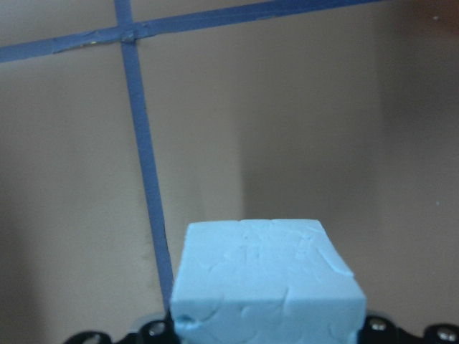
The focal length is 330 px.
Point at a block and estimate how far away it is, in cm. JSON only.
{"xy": [259, 281], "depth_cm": 10.8}
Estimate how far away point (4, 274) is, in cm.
23.6
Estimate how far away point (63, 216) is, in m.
0.228
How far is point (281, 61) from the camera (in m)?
0.207
